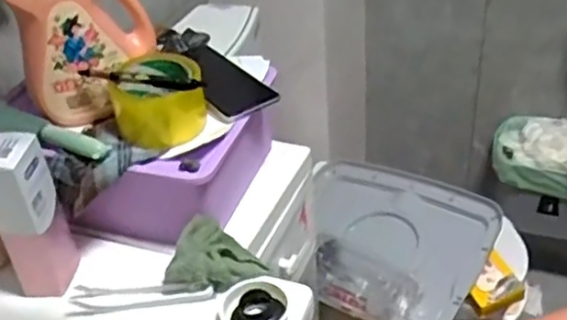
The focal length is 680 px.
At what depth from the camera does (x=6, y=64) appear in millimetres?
913

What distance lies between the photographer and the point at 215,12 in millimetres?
1296

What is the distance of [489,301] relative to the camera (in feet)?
3.454

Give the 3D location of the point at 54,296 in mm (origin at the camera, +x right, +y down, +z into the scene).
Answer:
(-243, 145, 741)

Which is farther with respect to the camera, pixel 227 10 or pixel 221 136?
pixel 227 10

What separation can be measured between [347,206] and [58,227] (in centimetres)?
66.4

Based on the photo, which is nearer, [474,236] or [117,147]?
[117,147]

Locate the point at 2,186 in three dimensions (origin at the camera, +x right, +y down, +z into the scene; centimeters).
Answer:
(-26.1, 2.4, 65.0)

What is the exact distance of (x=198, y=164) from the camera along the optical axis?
0.723 meters

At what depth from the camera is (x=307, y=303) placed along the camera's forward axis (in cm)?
68.7

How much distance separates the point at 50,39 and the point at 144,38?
106 mm

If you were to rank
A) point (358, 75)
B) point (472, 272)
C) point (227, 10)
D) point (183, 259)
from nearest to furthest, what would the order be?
point (183, 259)
point (472, 272)
point (227, 10)
point (358, 75)

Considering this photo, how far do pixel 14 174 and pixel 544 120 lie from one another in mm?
1328

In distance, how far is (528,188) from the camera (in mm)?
1569

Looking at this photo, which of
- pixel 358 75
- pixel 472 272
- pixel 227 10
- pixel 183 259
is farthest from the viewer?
pixel 358 75

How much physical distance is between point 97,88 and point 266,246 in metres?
0.335

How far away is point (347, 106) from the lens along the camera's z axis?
148.8 cm

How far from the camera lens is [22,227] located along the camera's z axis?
681 mm

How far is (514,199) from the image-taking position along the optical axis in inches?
63.45

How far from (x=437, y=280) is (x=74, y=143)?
25.05 inches

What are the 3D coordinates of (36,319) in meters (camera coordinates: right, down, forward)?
(-0.260, 0.168, 0.734)

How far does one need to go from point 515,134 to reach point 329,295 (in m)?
0.761

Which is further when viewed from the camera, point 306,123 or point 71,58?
point 306,123
